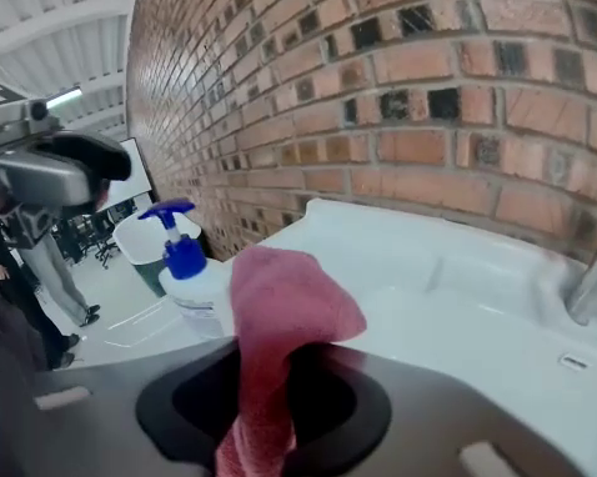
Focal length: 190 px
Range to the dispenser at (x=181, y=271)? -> 12 centimetres
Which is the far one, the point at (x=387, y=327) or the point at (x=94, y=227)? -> The point at (x=94, y=227)
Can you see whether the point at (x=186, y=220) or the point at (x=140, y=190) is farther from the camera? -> The point at (x=140, y=190)
